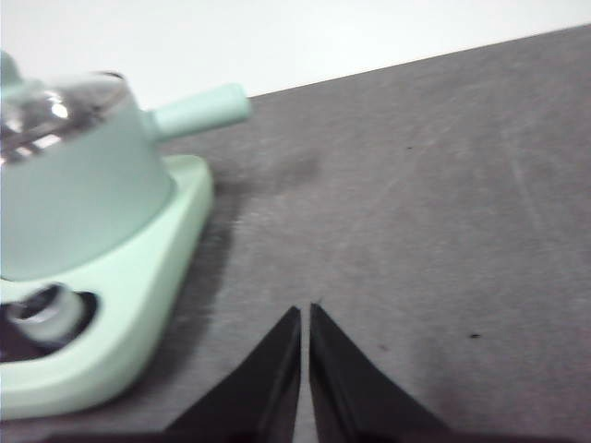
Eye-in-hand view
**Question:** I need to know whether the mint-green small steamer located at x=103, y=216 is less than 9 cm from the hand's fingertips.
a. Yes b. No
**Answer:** b. No

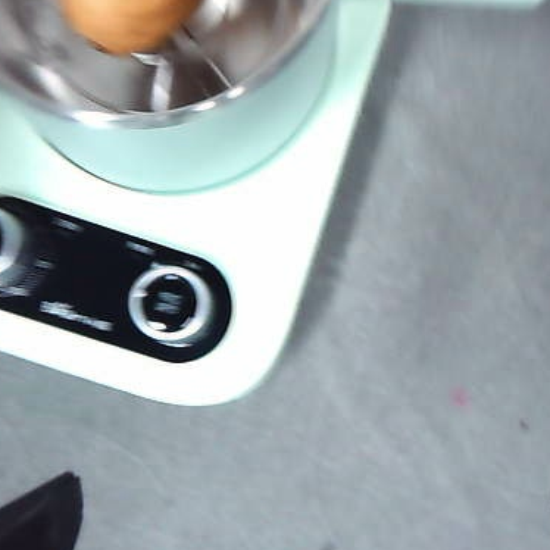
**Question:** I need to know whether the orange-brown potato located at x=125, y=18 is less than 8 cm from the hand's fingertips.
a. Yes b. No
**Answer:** b. No

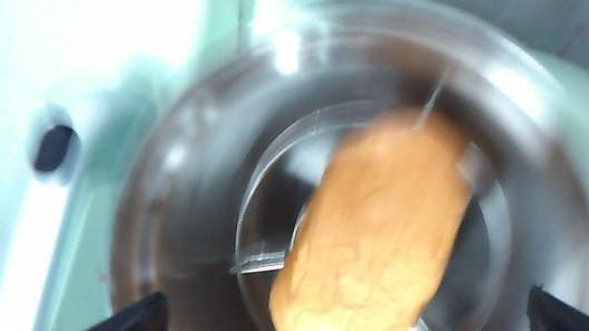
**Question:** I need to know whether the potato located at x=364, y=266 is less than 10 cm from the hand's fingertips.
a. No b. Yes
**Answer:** b. Yes

